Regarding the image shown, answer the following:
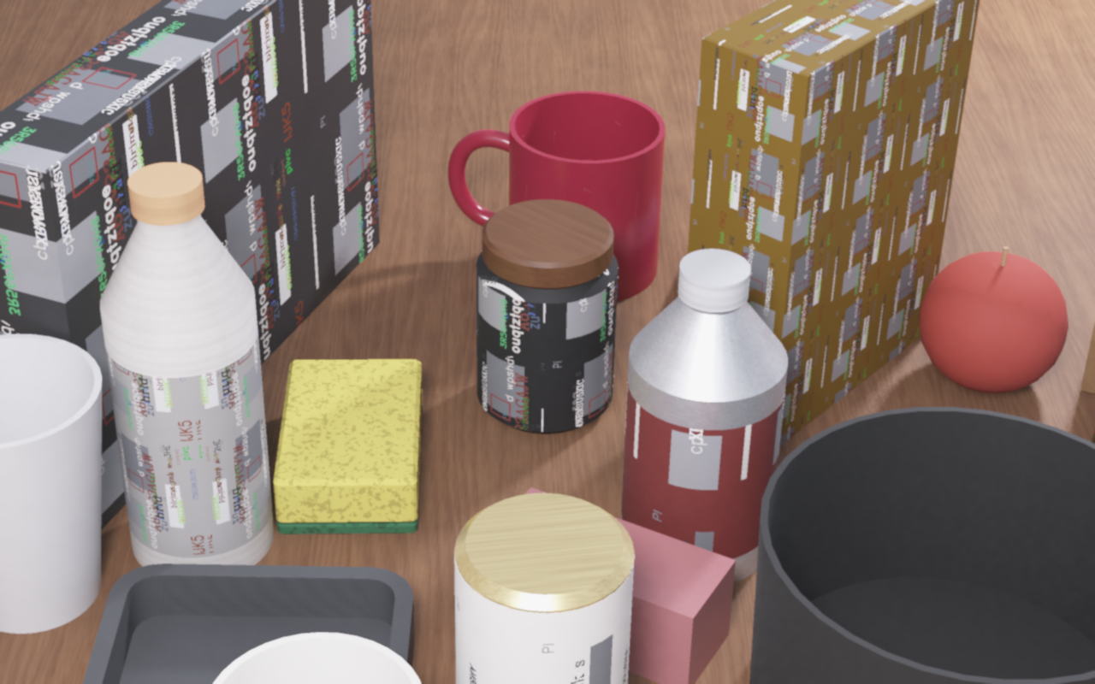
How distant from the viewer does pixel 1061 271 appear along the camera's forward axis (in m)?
1.10

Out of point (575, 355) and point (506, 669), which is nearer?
point (506, 669)

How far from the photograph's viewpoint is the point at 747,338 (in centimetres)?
81.9

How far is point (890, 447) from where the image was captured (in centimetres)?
83.3

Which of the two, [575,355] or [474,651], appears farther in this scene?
[575,355]

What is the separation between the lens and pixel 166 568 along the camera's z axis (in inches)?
32.97

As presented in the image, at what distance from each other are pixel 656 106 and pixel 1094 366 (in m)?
0.38

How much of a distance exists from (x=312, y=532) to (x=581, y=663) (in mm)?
233

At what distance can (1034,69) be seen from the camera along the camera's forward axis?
4.342 ft

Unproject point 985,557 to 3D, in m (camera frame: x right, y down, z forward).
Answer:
(0.195, 0.096, 0.862)

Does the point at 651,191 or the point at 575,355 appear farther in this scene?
the point at 651,191

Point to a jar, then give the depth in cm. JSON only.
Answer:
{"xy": [546, 315], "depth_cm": 92.0}

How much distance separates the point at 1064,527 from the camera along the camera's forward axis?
832 millimetres

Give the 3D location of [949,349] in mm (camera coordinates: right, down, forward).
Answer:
(203, 4, 973)

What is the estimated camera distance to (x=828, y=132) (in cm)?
87.4

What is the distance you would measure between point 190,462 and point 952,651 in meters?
0.34

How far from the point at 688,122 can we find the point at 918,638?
0.50 m

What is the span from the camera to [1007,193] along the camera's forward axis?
1179 millimetres
